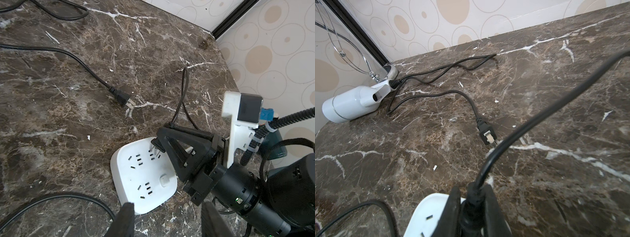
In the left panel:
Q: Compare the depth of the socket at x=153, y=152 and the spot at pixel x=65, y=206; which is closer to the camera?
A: spot at pixel x=65, y=206
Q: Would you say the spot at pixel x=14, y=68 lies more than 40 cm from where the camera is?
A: no
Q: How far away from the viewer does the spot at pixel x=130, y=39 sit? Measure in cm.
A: 40.4
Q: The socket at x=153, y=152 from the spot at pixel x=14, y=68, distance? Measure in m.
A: 0.229
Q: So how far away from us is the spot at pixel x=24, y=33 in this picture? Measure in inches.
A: 10.6
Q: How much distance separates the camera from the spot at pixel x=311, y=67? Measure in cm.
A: 54.7
